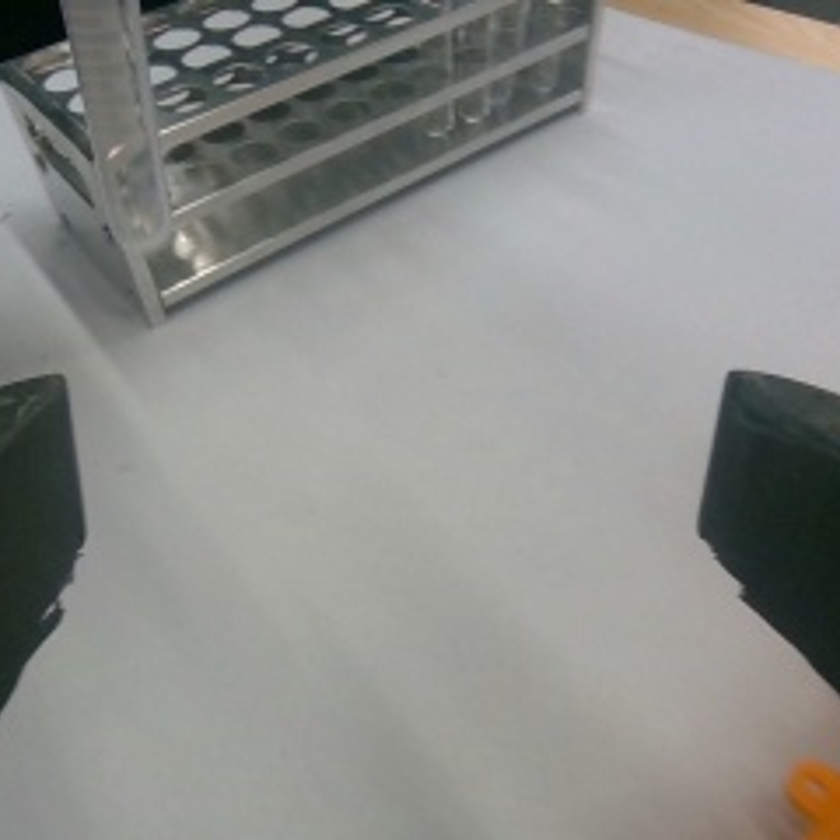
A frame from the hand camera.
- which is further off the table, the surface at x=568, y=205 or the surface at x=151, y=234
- The surface at x=151, y=234 is higher.
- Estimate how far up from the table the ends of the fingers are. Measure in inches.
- The tips are 4.1 inches up.
